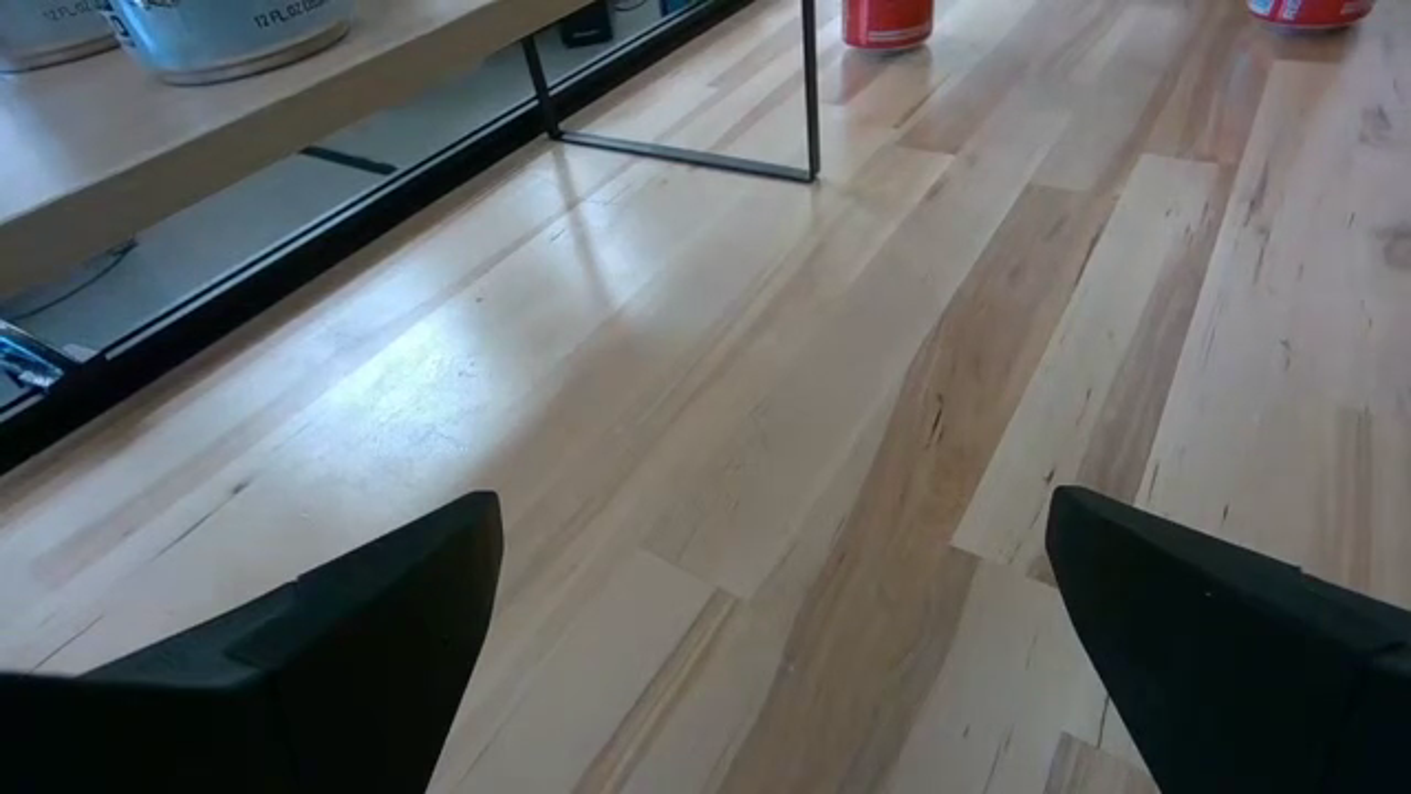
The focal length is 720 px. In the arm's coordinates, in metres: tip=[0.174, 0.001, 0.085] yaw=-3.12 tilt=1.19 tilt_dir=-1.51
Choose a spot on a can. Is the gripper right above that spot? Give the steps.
Can: at (203, 40)
Spot straight below the gripper: (798, 783)
Error right in the image ≈ -0.128 m
Error up in the image ≈ 0.117 m
Image right, in the arm's axes = (cos(yaw), sin(yaw)) = (cos(-3.12), sin(-3.12)) = (-1.000, -0.022)
Image up, in the arm's axes = (-sin(yaw), cos(yaw)) = (0.022, -1.000)
Move = error right · image right + error up · image up = -0.128 · (-1.000, -0.022) + 0.117 · (0.022, -1.000) = (0.131, -0.114) m
Target = tip + move = (0.174, 0.001) + (0.131, -0.114) = (0.305, -0.113) m
Length of the move = √(0.131² + (-0.114)²) = 0.174 m
Lined up (within 0.02 m)? 0.174 ≥ 0.02, so no
